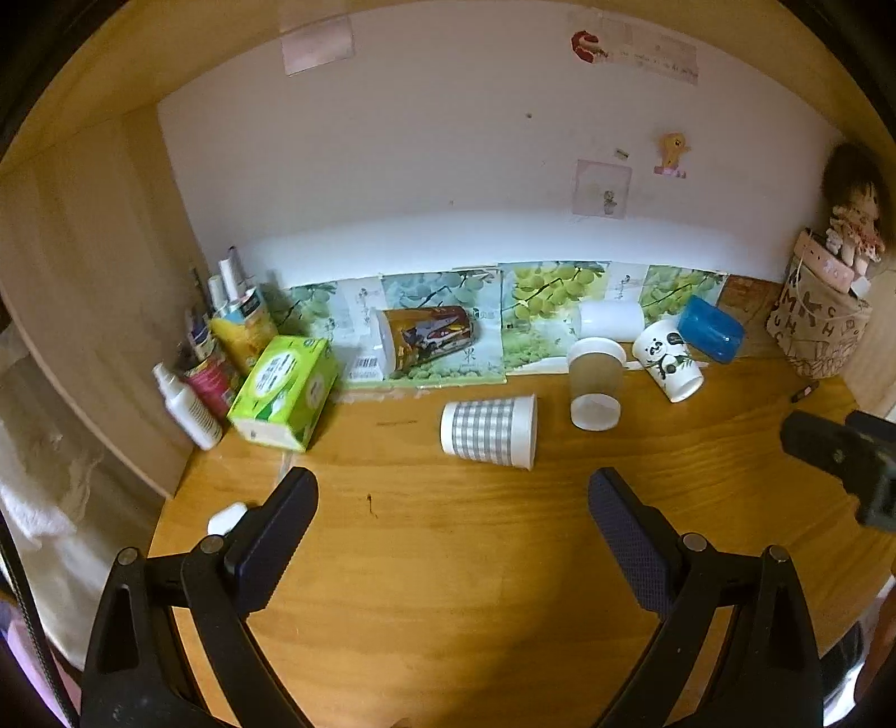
<question>In which direction, rightward or leftward from the camera, would a sideways sweep of the picture-printed cup @ column 427, row 335 bring it into contact with the white cup @ column 611, row 320?</question>
<answer>rightward</answer>
<question>From the camera's view, a person staring at the panda cup @ column 667, row 360 hears 'look at the grey checked paper cup @ column 489, row 429'. Which way do they turn, left or right?</question>
<answer>left</answer>
<question>Suppose the frame were flipped horizontally; would the grey checked paper cup @ column 489, row 429 then be rightward of the panda cup @ column 667, row 360?</question>
<answer>yes</answer>
<question>If this photo were flipped horizontally, which side would the green tissue box @ column 284, row 390 be on, right or left?</question>
<answer>right</answer>
